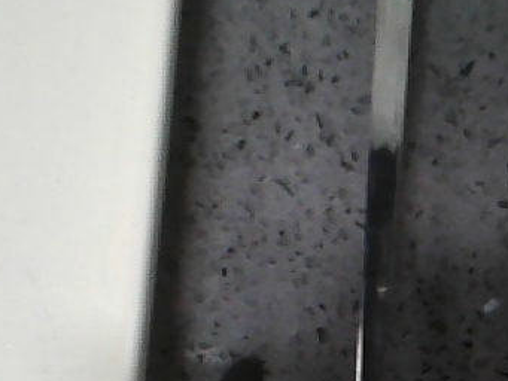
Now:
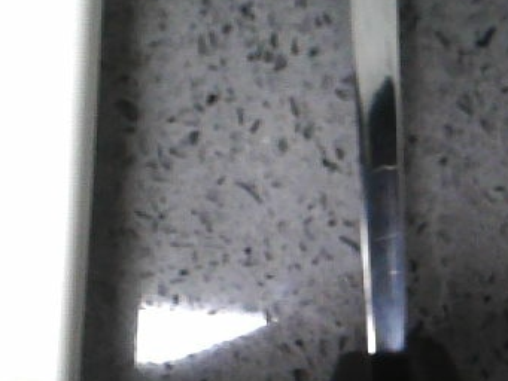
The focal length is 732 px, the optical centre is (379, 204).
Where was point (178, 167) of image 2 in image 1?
[228, 167]
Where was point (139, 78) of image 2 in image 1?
[200, 99]
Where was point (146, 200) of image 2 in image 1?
[203, 193]
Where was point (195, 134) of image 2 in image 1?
[242, 142]
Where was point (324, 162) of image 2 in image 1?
[342, 164]
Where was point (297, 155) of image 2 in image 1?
[321, 158]
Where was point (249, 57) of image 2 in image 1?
[285, 83]
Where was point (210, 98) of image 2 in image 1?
[255, 115]
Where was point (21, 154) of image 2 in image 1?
[108, 157]
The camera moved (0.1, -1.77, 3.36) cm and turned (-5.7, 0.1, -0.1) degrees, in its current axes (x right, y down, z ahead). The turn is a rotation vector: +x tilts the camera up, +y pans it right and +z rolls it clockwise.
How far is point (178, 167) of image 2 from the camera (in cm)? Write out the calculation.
Match in image 1: (228, 167)
Lens distortion: small
Corrected for the turn = (228, 167) rotated by (5.7, -0.1, 0.1) degrees = (225, 93)
Shift in y = 93 − 167 = -74 px
Pixels from centre = 93 − 204 = -111 px
Depth = (focal length × move down − pixels from centre × move ahead) / shift = (732 × (-1.77) − (-111) × 3.36) / (-74) = (-1295.64 − (-372.96)) / (-74) = -922.68 / (-74) = 12.5 cm
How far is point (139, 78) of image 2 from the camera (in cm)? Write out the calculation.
Match in image 1: (200, 99)
Lens distortion: small
Corrected for the turn = (200, 99) rotated by (5.7, -0.1, 0.1) degrees = (195, 23)
Shift in x = 195 − 139 = 56 px
Pixels from centre = 195 − 379 = -184 px
Depth = (focal length × move right − pixels from centre × move ahead) / shift = (732 × 0.1 − (-184) × 3.36) / 56 = (73.2 − (-618.24)) / 56 = 691.44 / 56 = 12.3 cm
